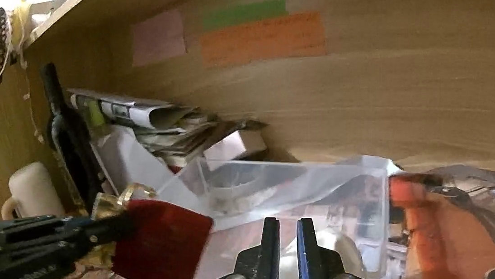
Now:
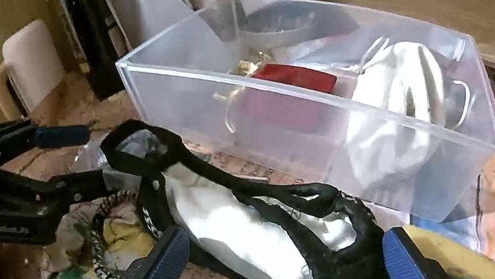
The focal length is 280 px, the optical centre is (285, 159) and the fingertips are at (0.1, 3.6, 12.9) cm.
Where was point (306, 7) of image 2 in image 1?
[258, 164]
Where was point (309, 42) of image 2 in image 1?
[263, 191]
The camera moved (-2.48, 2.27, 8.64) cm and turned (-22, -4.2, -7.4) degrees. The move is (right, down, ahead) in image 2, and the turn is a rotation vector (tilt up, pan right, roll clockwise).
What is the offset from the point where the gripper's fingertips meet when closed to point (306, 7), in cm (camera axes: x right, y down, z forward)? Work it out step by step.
Same point in image 1: (258, 164)
Lens distortion: too large to triangulate
Estimated depth ≈ 24.5 cm
Right of the camera ≈ 2.1 cm
Down from the camera ≈ -14.8 cm
From the fingertips = (right, down, depth) − fingertips = (2.1, -14.8, 24.5) − (0.1, 3.6, 12.9) = (2.0, -18.4, 11.6) cm
Between the fingers? no
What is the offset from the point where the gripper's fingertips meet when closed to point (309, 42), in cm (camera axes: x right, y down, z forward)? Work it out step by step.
Same point in image 1: (263, 191)
Lens distortion: too large to triangulate
Estimated depth ≈ 29.1 cm
Right of the camera ≈ 2.7 cm
Down from the camera ≈ -12.9 cm
From the fingertips = (right, down, depth) − fingertips = (2.7, -12.9, 29.1) − (0.1, 3.6, 12.9) = (2.6, -16.5, 16.2) cm
Between the fingers? no
